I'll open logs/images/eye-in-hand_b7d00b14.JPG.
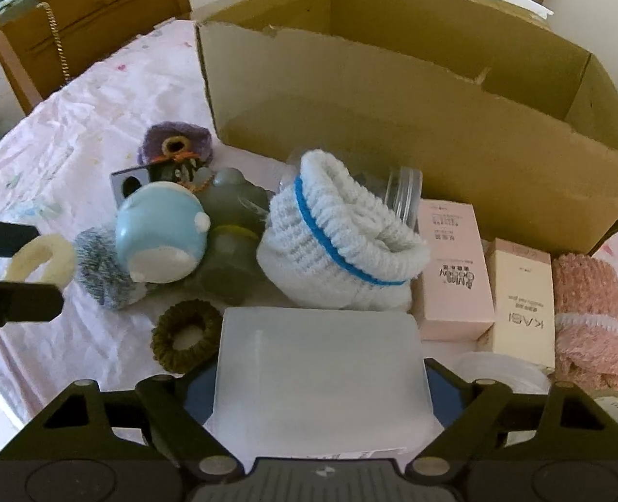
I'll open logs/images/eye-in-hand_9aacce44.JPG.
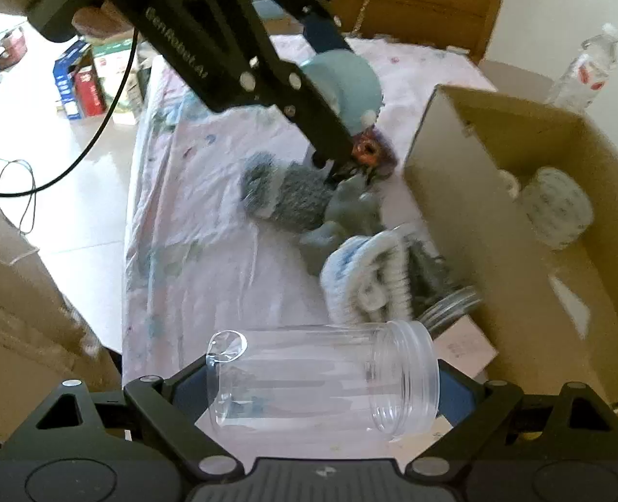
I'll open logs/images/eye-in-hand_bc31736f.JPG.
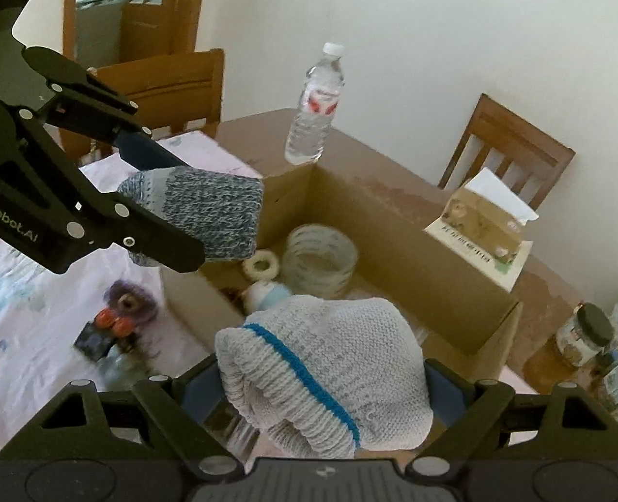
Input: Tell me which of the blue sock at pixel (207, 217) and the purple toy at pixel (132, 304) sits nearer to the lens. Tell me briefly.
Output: The blue sock is nearer the lens.
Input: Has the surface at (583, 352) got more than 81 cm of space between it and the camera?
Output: no
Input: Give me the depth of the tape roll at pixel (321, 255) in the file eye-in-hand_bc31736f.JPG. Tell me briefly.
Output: Close to 45.6 cm.
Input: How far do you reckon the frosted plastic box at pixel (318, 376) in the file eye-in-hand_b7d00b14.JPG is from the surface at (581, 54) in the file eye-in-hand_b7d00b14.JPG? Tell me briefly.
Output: Around 37.2 cm.
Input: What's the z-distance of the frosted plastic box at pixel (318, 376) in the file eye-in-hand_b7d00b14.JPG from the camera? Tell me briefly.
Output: I'd estimate 11.9 cm.
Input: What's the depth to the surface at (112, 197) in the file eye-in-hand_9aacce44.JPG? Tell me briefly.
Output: Around 127.1 cm.
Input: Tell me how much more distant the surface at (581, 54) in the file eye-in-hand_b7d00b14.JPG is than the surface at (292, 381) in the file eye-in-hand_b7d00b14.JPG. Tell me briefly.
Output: 11.8 cm more distance.
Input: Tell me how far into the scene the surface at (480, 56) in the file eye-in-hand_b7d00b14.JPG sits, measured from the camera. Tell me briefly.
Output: It's about 30.3 cm away.
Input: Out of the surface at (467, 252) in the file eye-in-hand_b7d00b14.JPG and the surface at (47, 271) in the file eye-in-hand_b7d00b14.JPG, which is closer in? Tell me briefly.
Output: That's the surface at (47, 271) in the file eye-in-hand_b7d00b14.JPG.
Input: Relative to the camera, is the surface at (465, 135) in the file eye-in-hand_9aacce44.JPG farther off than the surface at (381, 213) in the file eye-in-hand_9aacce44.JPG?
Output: no
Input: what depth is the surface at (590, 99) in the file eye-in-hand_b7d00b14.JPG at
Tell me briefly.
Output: About 22.7 cm from the camera.
